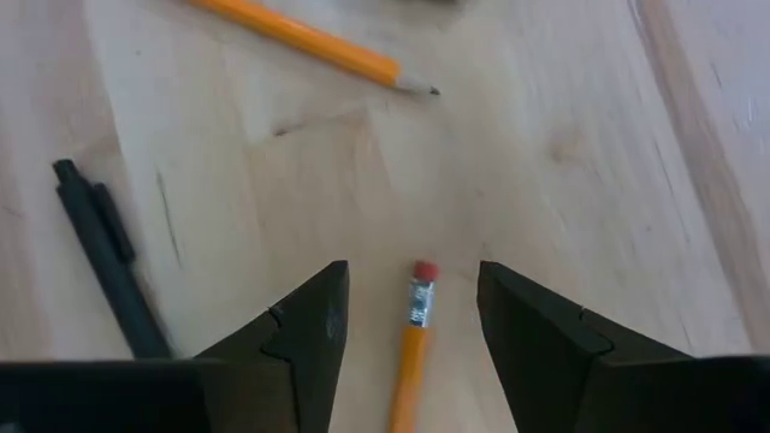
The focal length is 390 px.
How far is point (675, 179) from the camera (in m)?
0.117
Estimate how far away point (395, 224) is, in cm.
12.6
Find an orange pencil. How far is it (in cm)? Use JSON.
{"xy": [410, 343], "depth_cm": 12.1}
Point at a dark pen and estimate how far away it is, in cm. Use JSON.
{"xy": [104, 260], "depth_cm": 13.2}
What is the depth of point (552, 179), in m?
0.121
